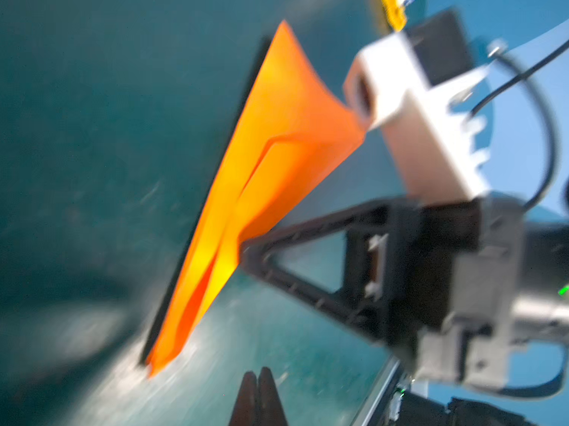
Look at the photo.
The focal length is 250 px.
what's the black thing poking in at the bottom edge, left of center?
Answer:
It looks like the tip of the camera's own gripper, with two dark pointed fingers.
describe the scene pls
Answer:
A folded piece of bright orange paper sits over a dark green surface, with a black robot gripper right up against it. A white bracket and some black cables are attached near the gripper on the right. The background on the right is light blue and blurry.
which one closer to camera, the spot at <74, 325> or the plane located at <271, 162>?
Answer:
The nearer one is the spot at <74, 325>.
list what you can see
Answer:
Folded orange paper, a black robot gripper, a white bracket, black cables, a dark green surface, a bit of something yellow at the top and the dark tips of another gripper at the bottom.
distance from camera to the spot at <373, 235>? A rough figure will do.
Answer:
127 mm.
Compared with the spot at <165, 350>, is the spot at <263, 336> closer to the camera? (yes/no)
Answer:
No
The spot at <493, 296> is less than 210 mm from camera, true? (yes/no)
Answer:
Yes
